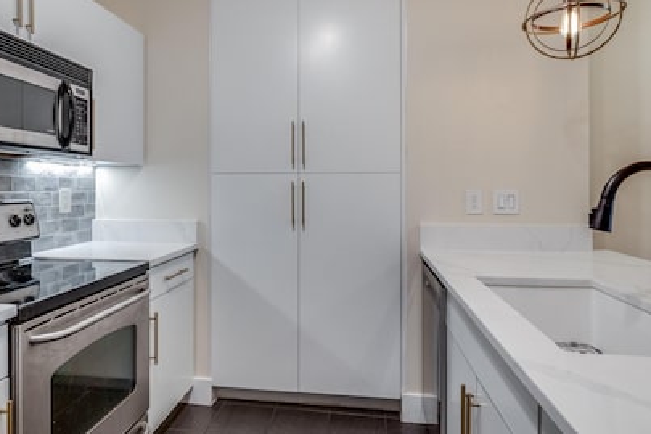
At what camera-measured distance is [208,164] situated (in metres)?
2.48

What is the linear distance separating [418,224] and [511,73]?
2.92 ft

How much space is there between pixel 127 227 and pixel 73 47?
3.44 ft

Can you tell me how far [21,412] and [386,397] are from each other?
1730 mm

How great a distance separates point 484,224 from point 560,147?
0.53 meters

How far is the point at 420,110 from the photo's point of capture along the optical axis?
2.35 m

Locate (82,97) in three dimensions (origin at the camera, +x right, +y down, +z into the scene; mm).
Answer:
(-1030, -509, 1829)

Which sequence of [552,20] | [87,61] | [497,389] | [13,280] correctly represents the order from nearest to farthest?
[497,389], [13,280], [87,61], [552,20]

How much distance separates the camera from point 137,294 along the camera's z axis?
1.82 metres

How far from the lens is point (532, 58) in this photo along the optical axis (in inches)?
89.9

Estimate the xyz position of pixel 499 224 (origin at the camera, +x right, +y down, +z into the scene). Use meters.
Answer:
(0.87, 0.03, 2.36)

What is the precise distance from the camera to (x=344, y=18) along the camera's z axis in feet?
7.68

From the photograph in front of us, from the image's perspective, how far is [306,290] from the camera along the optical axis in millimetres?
2452

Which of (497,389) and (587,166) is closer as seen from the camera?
(497,389)

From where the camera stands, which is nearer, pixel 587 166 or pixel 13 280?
pixel 13 280

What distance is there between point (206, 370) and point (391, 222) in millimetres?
1313

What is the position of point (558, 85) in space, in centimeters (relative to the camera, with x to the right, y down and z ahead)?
(115, -66, 229)

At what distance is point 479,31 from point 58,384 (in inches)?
92.4

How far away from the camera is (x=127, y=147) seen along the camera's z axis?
90.2 inches

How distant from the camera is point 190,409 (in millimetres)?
2491

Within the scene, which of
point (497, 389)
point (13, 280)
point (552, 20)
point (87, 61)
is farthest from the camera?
point (552, 20)

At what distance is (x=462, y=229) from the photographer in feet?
7.73

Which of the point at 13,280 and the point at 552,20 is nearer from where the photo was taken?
the point at 13,280
